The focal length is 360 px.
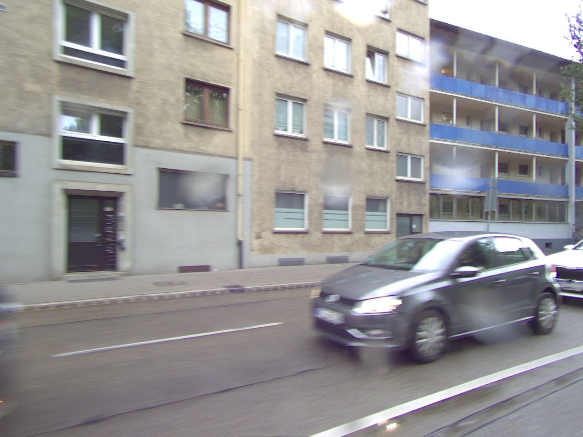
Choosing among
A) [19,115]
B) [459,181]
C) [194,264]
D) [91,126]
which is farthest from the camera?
[459,181]

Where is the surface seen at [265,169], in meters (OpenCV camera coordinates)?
(-0.95, -1.70, 13.07)

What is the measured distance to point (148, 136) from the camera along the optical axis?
10.7 metres

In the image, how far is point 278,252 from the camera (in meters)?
13.4

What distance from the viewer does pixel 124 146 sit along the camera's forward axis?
34.6 ft

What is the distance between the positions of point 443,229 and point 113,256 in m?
16.8

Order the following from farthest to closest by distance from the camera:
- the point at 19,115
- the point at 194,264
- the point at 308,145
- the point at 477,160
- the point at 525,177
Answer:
the point at 525,177, the point at 477,160, the point at 308,145, the point at 194,264, the point at 19,115

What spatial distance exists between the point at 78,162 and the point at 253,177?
5.52 metres

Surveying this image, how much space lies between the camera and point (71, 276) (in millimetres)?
9385

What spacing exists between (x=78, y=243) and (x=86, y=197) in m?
1.26

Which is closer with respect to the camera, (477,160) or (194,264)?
(194,264)

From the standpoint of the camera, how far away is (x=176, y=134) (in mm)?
11166

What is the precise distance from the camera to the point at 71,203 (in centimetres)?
985

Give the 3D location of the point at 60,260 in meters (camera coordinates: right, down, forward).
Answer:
(-6.24, 1.09, 9.39)

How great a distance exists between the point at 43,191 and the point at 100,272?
2.54 m

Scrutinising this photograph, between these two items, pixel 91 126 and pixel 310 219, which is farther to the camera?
pixel 310 219

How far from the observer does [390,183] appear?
1640cm

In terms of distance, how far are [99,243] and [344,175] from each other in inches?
371

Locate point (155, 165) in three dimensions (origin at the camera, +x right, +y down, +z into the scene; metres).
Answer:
(-4.18, -1.55, 10.84)

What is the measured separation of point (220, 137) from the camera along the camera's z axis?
477 inches

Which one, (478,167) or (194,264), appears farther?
(478,167)

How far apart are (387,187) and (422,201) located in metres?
2.42

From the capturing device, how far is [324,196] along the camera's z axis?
47.9 feet
